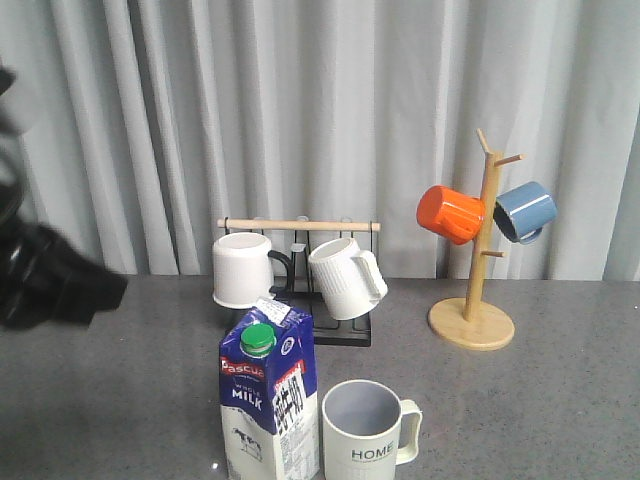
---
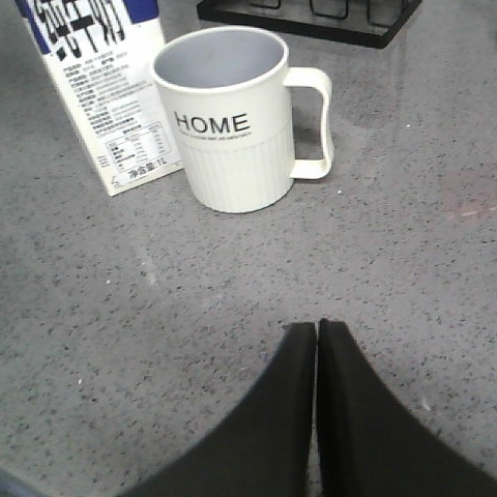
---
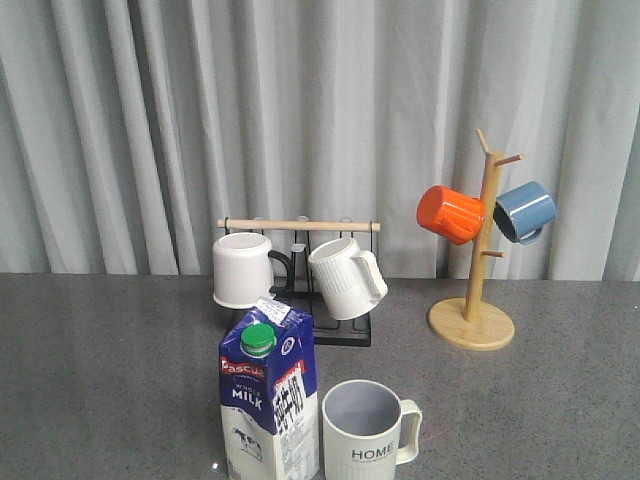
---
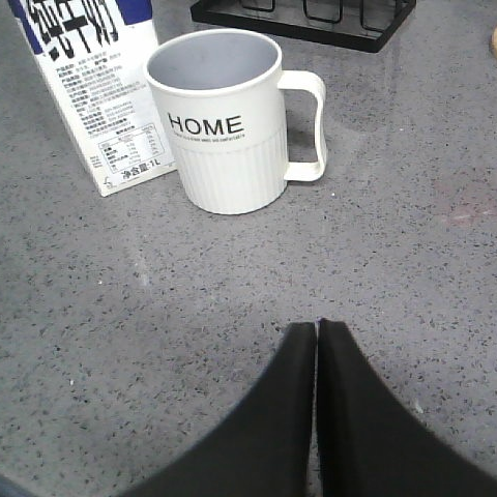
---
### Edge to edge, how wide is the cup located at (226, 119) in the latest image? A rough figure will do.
10cm.

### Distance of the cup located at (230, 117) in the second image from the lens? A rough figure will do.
30cm.

